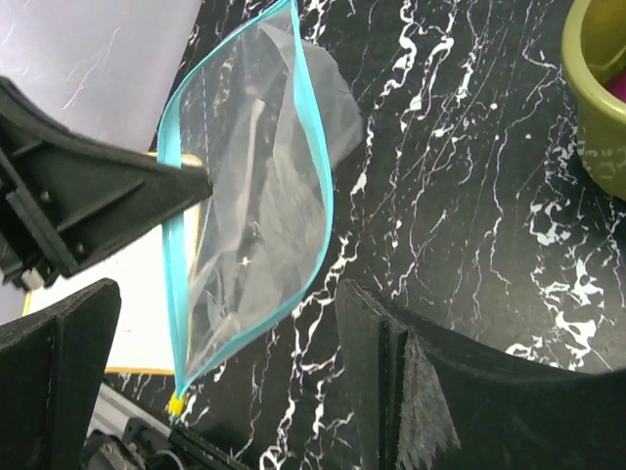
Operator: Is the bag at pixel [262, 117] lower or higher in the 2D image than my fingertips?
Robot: The bag at pixel [262, 117] is higher in the 2D image.
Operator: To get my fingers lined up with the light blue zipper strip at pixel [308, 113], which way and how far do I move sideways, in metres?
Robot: I'd say 0.04 m right.
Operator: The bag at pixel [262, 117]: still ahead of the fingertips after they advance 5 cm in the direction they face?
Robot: Yes.
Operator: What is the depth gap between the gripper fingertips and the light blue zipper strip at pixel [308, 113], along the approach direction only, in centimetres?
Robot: Looks like 9 cm.
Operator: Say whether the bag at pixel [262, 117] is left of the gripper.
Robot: No.
